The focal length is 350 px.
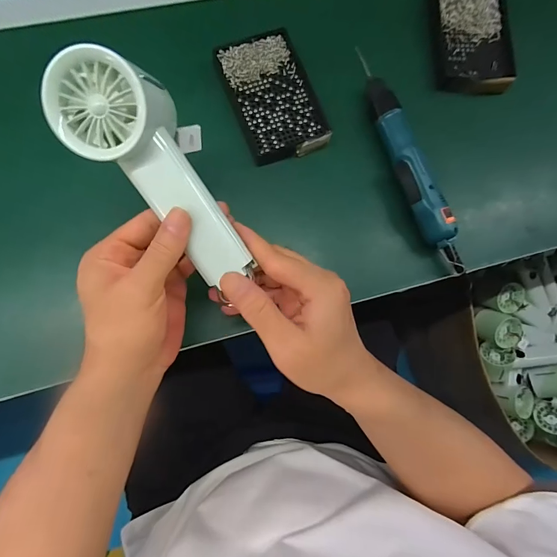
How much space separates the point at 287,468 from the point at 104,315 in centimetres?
25.4

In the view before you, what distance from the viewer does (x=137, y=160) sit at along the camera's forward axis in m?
0.234

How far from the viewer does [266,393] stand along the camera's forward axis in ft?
1.654

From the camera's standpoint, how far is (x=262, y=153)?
14.95 inches

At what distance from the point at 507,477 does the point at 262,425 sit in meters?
0.295

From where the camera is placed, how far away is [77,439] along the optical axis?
0.244 meters

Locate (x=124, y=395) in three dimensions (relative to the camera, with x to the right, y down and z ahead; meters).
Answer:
(-0.111, 0.084, 0.249)

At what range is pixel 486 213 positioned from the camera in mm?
416

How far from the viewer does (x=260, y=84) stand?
15.31 inches

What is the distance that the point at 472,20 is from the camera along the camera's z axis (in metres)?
0.425

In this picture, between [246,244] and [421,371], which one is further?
[421,371]

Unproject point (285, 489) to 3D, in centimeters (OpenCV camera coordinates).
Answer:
(0.7, 20.8, 34.1)

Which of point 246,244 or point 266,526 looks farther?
point 266,526

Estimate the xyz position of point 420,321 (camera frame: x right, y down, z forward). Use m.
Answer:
(0.378, 0.114, 0.919)

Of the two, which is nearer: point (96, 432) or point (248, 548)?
point (96, 432)

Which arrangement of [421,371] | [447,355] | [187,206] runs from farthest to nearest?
[421,371]
[447,355]
[187,206]

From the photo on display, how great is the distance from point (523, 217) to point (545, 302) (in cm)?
48.9

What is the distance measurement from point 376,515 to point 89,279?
0.976 feet

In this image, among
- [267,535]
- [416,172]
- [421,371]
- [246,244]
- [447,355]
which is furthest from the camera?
[421,371]

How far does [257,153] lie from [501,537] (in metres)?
0.401

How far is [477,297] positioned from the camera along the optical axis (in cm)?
77.7

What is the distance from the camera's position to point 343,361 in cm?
24.6

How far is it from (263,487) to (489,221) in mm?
390
